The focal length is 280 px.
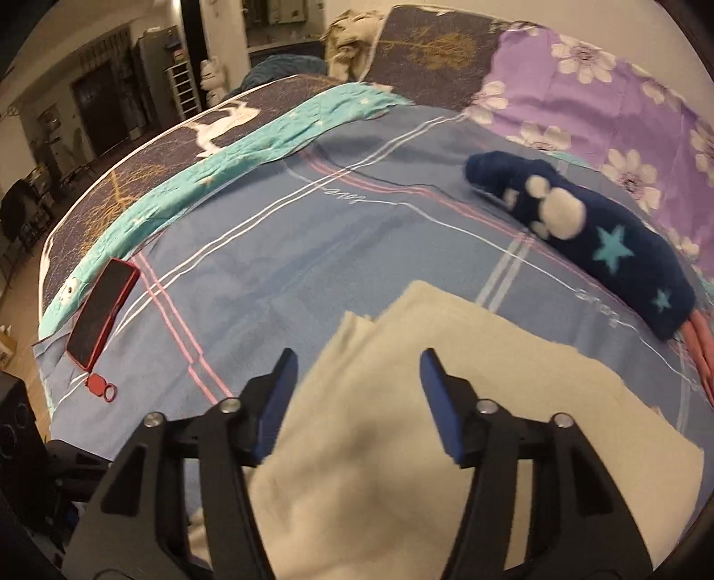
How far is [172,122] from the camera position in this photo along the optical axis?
2731 mm

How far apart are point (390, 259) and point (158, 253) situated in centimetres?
31.1

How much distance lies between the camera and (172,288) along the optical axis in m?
0.273

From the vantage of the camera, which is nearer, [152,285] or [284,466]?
[284,466]

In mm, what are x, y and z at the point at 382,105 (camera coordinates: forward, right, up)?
(529, 56, 402)

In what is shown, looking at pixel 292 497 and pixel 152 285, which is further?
pixel 152 285

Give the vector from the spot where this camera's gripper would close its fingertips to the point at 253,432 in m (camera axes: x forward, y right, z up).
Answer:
(-0.065, -0.030, -0.005)

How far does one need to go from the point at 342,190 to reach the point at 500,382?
0.339 meters

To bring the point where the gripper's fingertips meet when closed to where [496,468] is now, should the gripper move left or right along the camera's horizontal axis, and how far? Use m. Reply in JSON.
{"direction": "right", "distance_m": 0.032}

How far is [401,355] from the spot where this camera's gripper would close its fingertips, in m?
0.067

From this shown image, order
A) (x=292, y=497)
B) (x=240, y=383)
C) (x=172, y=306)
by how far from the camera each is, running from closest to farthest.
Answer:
(x=292, y=497)
(x=240, y=383)
(x=172, y=306)

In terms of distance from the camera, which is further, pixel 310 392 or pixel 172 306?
pixel 172 306

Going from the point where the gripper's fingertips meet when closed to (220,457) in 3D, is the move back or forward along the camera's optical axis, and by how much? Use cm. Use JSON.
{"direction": "back", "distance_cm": 7.8}

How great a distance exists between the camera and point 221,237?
0.327 meters

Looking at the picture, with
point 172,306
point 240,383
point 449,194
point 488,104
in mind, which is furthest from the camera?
point 488,104

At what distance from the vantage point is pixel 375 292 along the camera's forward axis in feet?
0.796

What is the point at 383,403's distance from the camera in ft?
0.544

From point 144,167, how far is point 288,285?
484mm

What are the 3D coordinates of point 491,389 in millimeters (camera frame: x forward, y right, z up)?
(166, 94, -75)

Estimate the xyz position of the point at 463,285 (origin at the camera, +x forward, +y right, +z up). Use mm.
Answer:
(238, 97, -3)

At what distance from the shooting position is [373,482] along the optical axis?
13.4 centimetres

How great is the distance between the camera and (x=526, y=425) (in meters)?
0.065

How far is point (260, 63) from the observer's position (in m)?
0.810

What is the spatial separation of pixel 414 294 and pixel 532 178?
232 millimetres

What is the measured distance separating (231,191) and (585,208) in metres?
0.499

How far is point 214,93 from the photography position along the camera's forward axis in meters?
2.092

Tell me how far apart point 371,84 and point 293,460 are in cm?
117.2
